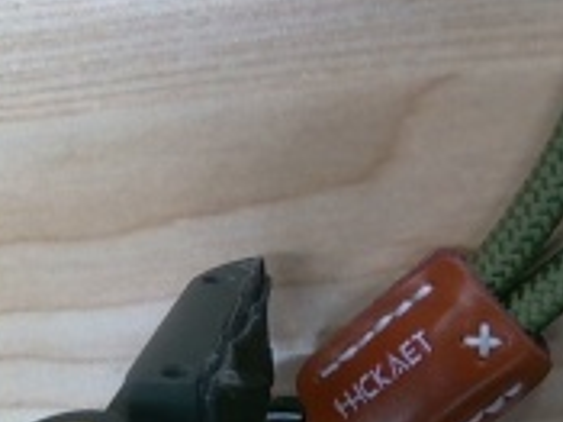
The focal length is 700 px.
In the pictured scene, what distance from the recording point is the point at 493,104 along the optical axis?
0.095 metres

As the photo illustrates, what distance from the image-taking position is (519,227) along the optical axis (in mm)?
92

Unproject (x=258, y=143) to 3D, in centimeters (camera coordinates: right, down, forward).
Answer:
(-0.3, -1.0, 10.4)

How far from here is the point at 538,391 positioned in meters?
0.104

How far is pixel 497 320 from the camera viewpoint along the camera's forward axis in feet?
0.298

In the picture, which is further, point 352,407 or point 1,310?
point 1,310

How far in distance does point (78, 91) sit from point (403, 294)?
0.056m

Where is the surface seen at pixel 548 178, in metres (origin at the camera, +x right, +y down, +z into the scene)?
(0.036, -0.004, 0.090)

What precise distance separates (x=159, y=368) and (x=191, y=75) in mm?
48

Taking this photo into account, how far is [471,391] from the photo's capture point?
0.309ft

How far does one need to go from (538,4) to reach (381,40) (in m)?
0.021

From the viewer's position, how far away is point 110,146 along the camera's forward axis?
0.110 metres

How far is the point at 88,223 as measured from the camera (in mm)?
114

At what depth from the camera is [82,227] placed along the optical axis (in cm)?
11.5

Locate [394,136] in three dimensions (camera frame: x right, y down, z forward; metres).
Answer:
(0.016, -0.010, 0.099)

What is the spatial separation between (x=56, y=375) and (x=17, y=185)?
1.31 inches

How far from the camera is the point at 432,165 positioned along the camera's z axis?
9.9cm

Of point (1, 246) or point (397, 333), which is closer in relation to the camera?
point (397, 333)

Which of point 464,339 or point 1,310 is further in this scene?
point 1,310

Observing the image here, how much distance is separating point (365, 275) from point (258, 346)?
2.7 cm

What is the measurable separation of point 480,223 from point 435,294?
13 millimetres
